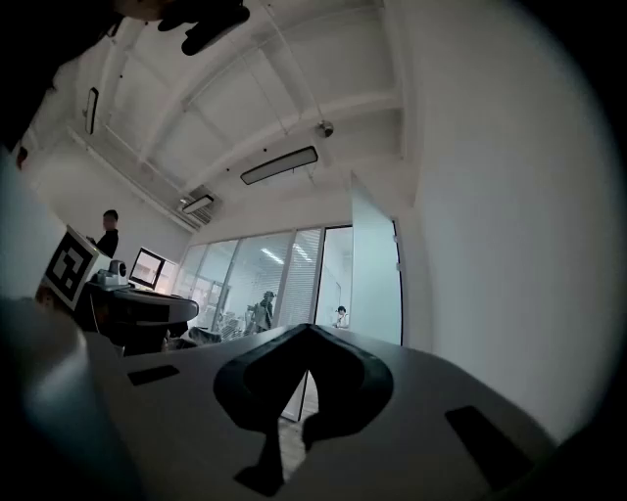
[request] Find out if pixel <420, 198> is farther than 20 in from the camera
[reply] yep
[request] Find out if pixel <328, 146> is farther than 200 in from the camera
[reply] nope
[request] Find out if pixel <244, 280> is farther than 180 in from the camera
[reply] nope
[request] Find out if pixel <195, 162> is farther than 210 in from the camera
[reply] nope
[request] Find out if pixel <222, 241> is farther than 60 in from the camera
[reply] yep
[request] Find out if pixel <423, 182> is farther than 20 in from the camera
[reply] yep
